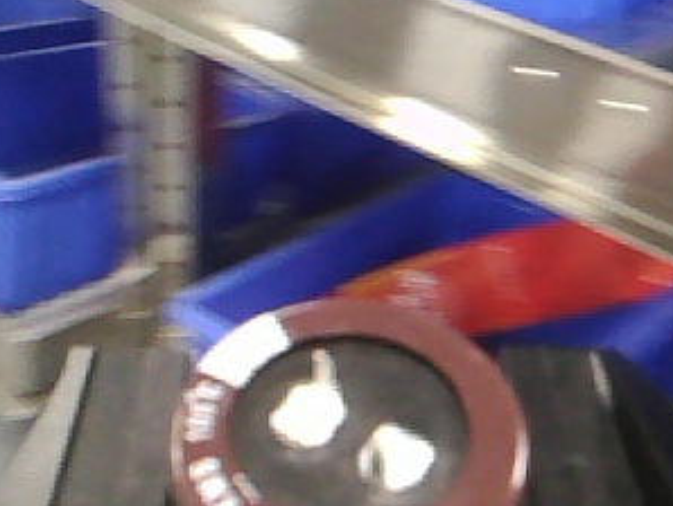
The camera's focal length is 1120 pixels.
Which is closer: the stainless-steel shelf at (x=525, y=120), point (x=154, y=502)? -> Point (x=154, y=502).
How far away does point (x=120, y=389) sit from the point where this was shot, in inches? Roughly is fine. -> About 4 inches.
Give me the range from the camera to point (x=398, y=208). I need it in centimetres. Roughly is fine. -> About 134 centimetres.
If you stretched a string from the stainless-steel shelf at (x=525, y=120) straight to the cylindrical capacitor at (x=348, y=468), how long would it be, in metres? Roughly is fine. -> About 0.58 metres.
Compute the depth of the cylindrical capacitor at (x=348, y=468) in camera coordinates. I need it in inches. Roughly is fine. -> About 4 inches.
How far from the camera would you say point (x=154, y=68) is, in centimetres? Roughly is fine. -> About 112 centimetres.
